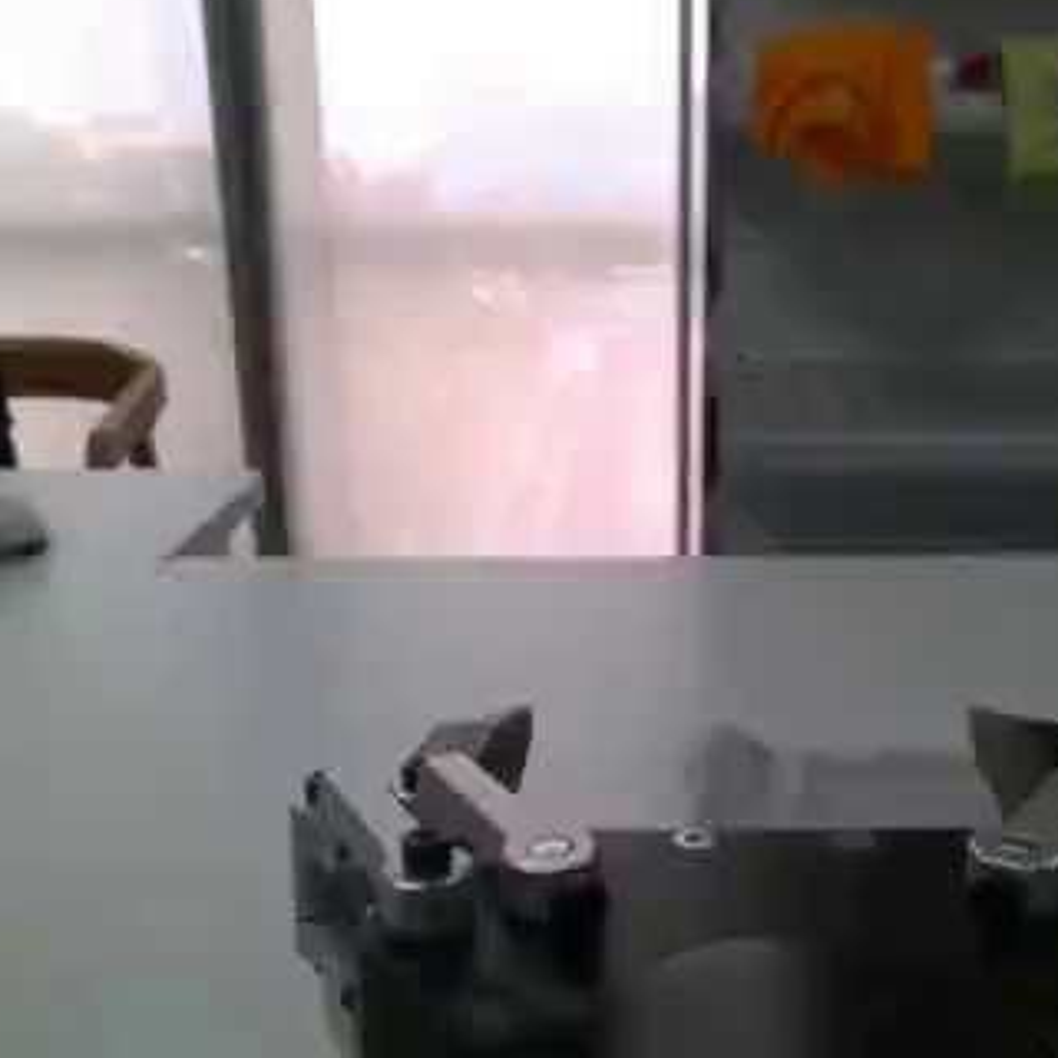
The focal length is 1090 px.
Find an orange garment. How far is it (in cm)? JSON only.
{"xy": [841, 100], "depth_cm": 107.5}
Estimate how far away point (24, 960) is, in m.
0.336
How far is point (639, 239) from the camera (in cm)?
171.6
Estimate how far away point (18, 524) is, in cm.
66.6
